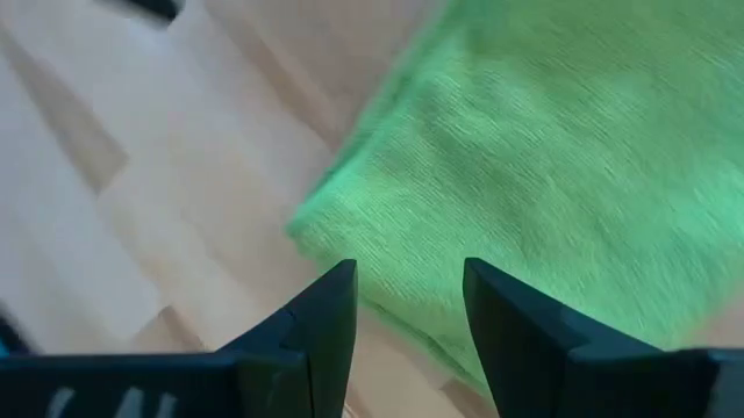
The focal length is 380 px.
Say whether the green towel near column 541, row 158 is less than 21 cm from the pincer tips.
A: Yes
B: No

A

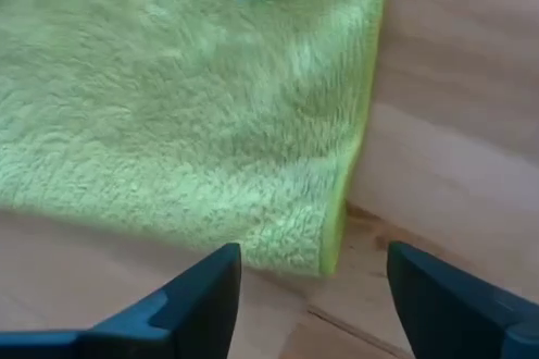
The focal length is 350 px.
Say whether the green towel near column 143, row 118 is less than 6.7 cm from the pincer tips.
A: Yes
B: No

B

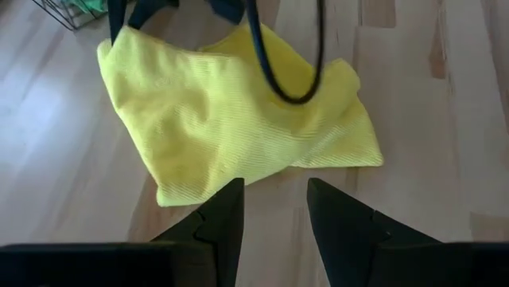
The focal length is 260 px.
Say whether the yellow towel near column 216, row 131 is less than 5.6 cm from the pincer tips.
A: No
B: Yes

A

